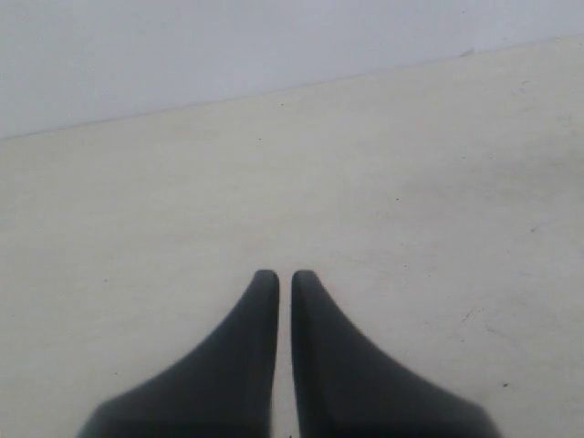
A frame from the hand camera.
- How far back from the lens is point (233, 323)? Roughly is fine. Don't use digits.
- Three inches.
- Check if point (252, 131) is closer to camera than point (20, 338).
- Nope.
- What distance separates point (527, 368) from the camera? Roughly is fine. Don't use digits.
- Eleven inches.
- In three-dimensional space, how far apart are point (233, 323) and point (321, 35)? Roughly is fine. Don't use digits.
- Twenty-three inches.
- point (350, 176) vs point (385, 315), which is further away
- Point (350, 176).
